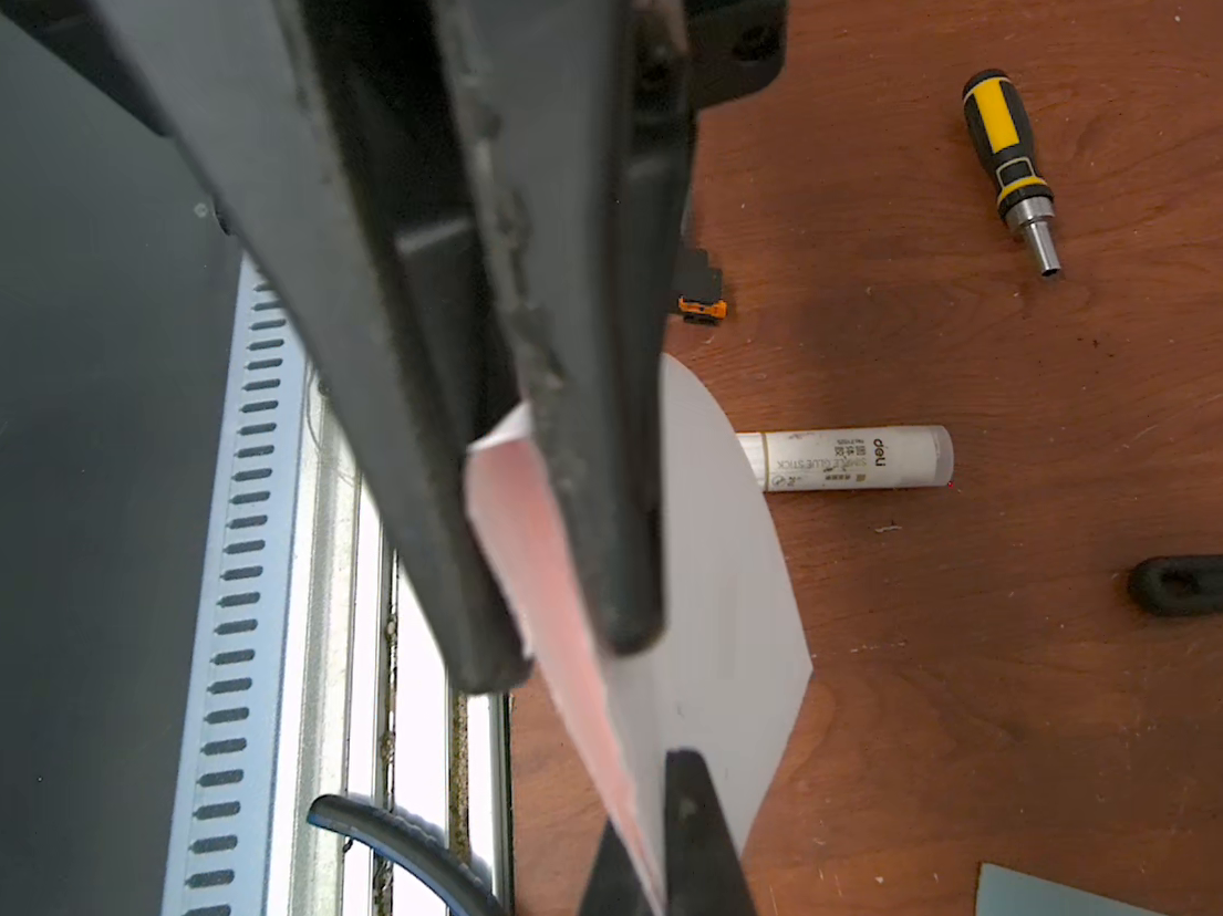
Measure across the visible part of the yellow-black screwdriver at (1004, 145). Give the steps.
True size: about 11.5 cm
Edges: (981, 72), (1047, 277)
Size in pixels = sqrt((1047 - 981)^2 + (277 - 72)^2) = 215 px
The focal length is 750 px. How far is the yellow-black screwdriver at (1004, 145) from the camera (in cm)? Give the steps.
Distance from the camera = focal length * true size / size in pixels = 750 * 11.5 / 215 = 40.1 cm
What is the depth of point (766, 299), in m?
0.390
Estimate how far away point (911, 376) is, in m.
0.369
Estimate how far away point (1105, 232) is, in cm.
39.8
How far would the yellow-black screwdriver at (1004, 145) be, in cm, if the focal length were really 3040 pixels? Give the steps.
Distance from the camera = focal length * true size / size in pixels = 3040 * 11.5 / 215 = 162.6 cm
